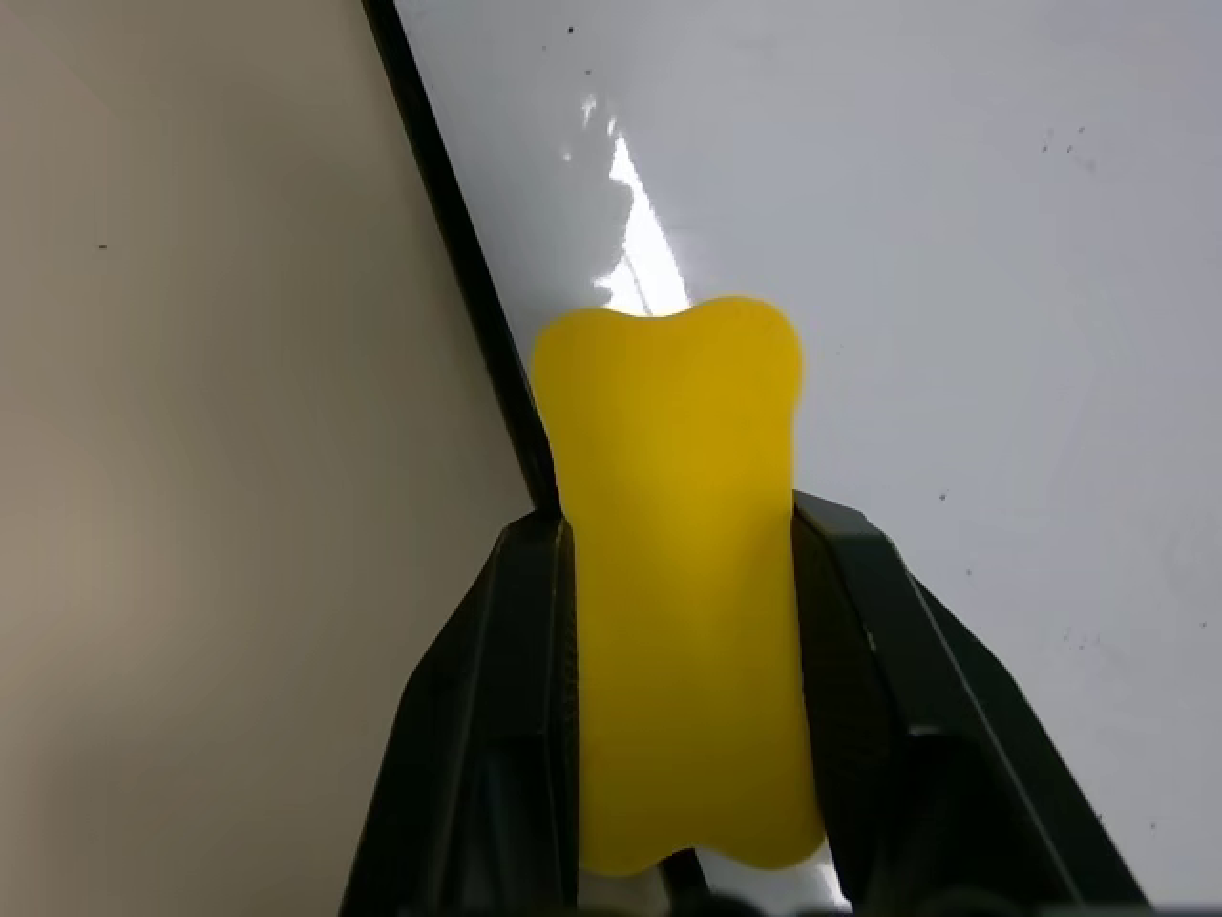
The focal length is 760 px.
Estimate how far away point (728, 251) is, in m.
0.117
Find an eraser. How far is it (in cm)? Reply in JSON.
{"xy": [680, 593], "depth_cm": 8.4}
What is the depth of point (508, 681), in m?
0.064
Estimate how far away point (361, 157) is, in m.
0.117
